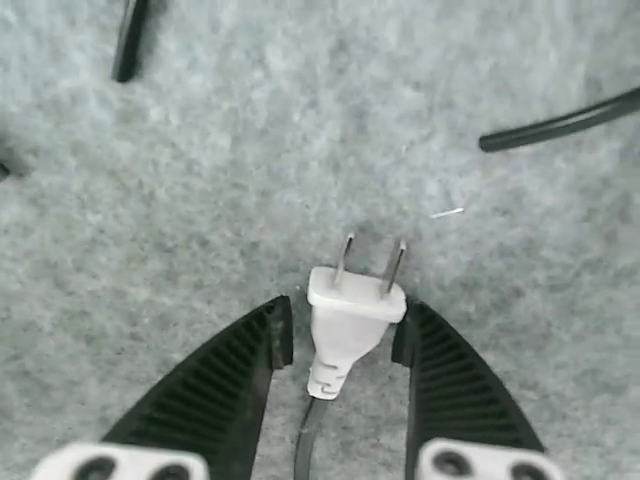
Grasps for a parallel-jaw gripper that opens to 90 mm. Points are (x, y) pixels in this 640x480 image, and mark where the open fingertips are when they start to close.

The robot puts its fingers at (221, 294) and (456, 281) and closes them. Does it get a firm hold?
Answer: No

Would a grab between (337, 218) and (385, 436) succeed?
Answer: No

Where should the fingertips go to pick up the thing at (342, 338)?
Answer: [[274, 341], [455, 334]]

